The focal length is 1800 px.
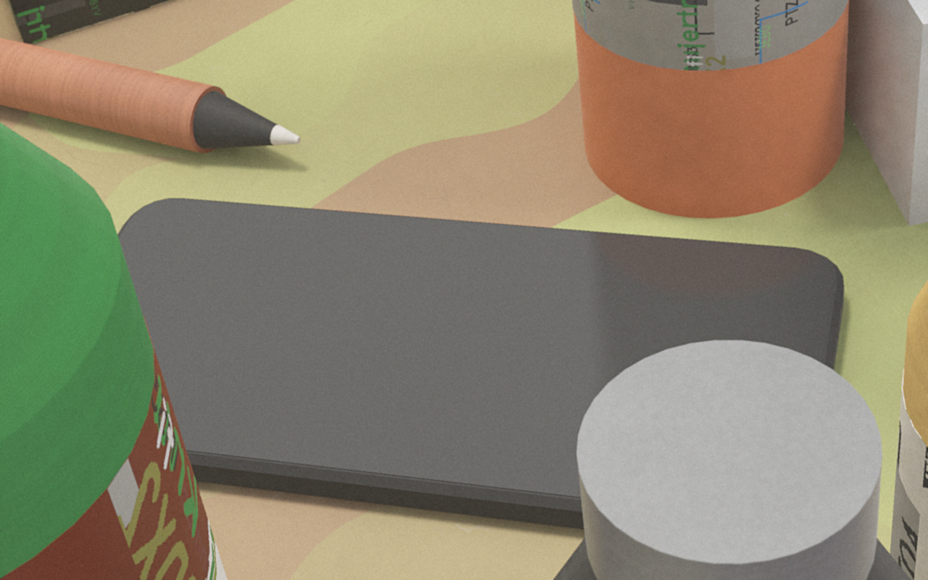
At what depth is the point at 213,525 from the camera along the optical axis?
34.7 cm

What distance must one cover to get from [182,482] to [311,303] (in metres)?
0.148

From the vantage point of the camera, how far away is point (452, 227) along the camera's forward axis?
15.46 inches

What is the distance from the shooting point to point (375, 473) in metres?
0.342

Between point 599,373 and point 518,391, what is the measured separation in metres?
0.016

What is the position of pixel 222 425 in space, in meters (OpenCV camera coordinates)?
(-0.048, 0.027, 0.356)

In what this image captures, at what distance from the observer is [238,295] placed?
0.384 metres

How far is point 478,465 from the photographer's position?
0.340 m

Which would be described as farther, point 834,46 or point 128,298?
point 834,46

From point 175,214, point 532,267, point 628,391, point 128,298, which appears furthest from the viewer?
point 175,214

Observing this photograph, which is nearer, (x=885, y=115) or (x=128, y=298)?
(x=128, y=298)

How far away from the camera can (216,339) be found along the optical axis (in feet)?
1.228

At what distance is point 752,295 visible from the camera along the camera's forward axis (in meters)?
0.366

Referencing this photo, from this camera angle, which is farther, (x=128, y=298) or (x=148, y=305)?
(x=148, y=305)

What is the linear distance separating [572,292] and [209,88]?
112 millimetres

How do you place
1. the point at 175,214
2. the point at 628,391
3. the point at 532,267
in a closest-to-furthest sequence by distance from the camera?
the point at 628,391, the point at 532,267, the point at 175,214

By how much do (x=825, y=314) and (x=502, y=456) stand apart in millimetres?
73

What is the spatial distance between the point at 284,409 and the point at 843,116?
0.145 m

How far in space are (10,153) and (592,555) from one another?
0.268 feet

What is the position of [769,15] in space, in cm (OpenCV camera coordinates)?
(6.2, -5.5, 36.4)

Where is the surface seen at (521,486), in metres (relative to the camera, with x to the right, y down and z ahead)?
(0.011, 0.037, 0.335)

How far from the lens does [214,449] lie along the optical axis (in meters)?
0.351

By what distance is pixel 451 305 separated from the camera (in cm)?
37.4
